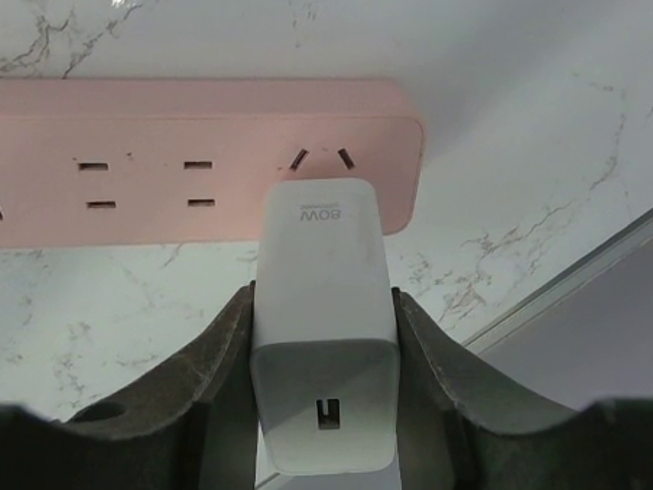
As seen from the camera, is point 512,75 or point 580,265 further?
point 580,265

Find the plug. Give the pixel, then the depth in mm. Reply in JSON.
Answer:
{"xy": [325, 262], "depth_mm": 128}

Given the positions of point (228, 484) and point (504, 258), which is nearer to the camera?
point (228, 484)

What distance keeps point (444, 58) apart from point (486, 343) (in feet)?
0.502

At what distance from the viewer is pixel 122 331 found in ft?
0.764

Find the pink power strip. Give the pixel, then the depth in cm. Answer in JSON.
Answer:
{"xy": [137, 162], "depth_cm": 15.2}

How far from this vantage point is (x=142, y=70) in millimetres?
166

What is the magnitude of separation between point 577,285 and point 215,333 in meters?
0.209

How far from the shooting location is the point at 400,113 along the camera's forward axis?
0.157 metres

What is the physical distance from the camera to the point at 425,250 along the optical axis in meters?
0.226

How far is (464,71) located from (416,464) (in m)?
0.125

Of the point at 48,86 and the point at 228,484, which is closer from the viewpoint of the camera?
the point at 228,484

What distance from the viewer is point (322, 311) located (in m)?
0.119

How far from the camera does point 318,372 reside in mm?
118

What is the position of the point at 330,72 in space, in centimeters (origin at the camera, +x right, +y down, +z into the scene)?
(0.1, -5.3, 17.3)

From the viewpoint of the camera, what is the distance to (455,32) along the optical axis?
0.170 metres

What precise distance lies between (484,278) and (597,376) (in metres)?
0.099

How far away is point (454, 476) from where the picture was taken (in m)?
0.068

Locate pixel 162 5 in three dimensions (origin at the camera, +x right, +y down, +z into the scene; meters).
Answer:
(-0.046, -0.067, 0.155)
